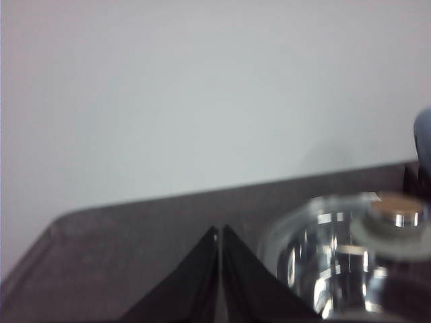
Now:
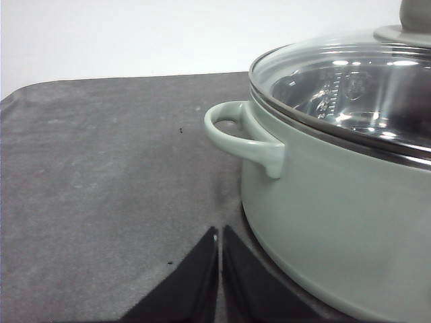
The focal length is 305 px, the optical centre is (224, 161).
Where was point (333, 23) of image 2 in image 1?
[325, 137]
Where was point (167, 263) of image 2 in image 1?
out of view
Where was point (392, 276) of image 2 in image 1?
out of view
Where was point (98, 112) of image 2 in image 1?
[126, 243]
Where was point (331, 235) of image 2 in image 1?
out of view
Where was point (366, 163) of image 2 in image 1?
out of view
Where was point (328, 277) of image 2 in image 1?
out of view
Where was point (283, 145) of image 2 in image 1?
out of view
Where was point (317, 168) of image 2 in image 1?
out of view
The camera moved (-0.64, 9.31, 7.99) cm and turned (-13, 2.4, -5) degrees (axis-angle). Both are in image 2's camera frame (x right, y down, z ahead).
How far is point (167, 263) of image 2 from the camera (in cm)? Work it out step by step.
Match in image 1: out of view, so can't triangulate
Depth by eye: about 26.4 cm
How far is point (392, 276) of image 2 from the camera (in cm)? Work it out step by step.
Match in image 1: out of view, so can't triangulate
Depth by eye: about 16.1 cm
